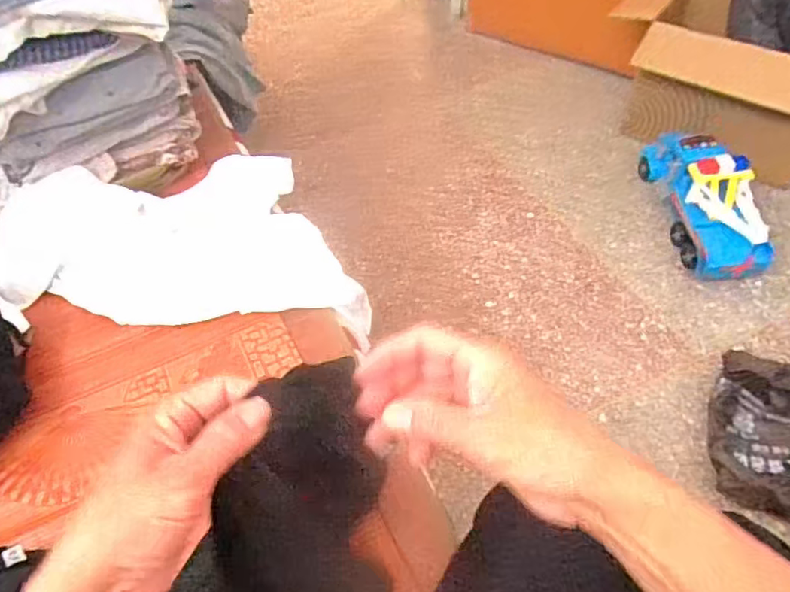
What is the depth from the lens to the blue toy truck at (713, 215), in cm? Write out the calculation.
Opposite edges: (676, 132), (746, 277)
Real span parallel to the image plane ~ 30.4 cm
Span in pixels = sqrt((746 - 676)**2 + (277 - 132)**2) = 161 px
Focal length ~ 580 px
Depth = focal length * real span / span in pixels = 580 * 30.4 / 161 = 109.5 cm
